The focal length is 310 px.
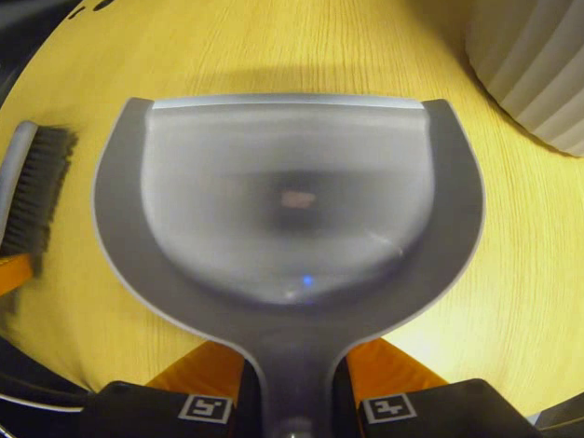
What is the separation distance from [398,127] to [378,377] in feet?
0.491

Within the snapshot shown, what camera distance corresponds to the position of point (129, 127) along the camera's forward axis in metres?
0.146

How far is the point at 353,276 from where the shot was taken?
155 millimetres

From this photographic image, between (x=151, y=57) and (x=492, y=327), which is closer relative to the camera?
(x=492, y=327)

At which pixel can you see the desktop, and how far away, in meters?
[289,8], 0.214 meters

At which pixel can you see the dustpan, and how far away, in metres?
(289,204), 0.163 metres

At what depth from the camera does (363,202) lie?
16.2cm

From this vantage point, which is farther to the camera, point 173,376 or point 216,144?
point 216,144

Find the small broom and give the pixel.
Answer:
(23, 189)

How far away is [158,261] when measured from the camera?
145mm

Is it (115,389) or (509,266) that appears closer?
(115,389)

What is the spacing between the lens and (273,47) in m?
0.204

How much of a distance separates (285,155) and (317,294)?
88 mm

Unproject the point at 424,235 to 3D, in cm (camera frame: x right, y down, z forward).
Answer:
(7.3, 1.2, 15.5)

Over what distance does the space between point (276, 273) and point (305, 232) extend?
30mm

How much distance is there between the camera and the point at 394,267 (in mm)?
154

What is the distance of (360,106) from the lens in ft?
0.520

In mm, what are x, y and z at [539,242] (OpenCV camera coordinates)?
(176, 25, 158)

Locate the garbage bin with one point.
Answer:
(577, 55)

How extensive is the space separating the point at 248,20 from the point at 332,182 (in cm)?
19.8

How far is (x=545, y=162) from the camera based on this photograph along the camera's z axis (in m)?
0.169
